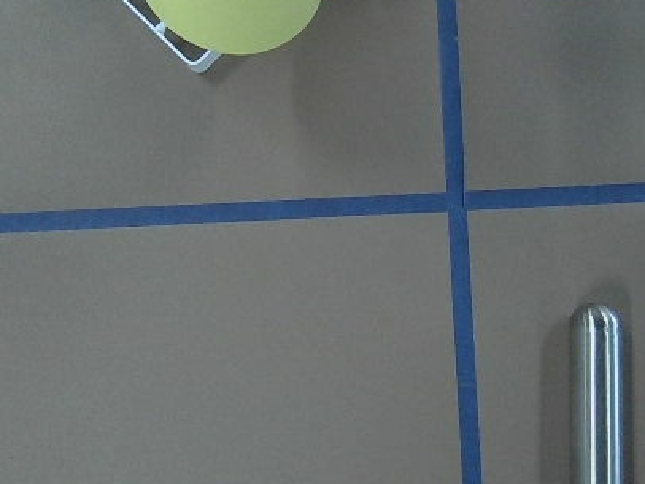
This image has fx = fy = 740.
What's the range from the camera to point column 342, row 161?
378 mm
Between point column 105, row 76 and point column 342, row 161, how far is it?
128 mm
Checking: how far is point column 601, row 122 from my camera right now?
376 mm
distance from camera to point column 146, row 394?
374 mm
